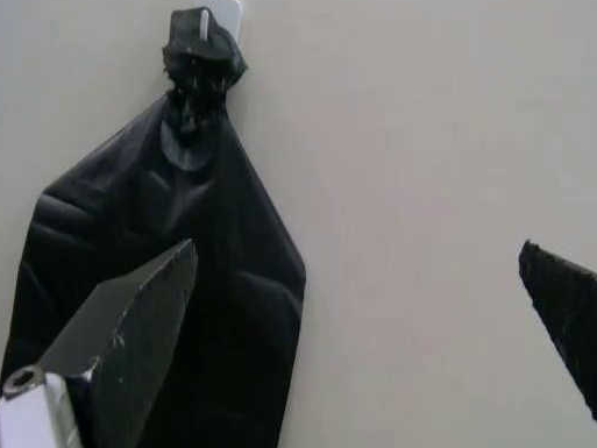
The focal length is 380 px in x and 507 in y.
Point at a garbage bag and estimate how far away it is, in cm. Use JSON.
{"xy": [173, 178], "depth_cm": 39.9}
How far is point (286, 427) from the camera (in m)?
0.434
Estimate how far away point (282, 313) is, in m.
0.413
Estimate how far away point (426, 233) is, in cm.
41.7
